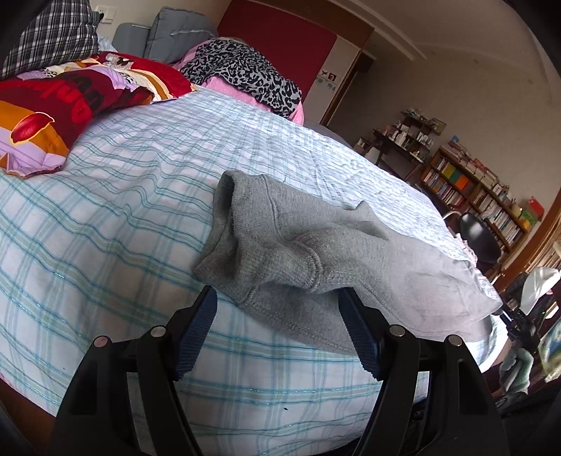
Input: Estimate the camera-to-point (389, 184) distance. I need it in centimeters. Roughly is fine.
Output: 78
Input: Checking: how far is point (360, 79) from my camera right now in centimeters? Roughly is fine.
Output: 430
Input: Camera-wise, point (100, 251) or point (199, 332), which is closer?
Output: point (199, 332)
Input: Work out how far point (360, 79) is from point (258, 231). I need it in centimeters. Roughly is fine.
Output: 615
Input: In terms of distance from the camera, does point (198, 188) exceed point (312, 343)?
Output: Yes
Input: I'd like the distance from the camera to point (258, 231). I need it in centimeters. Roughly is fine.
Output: 17
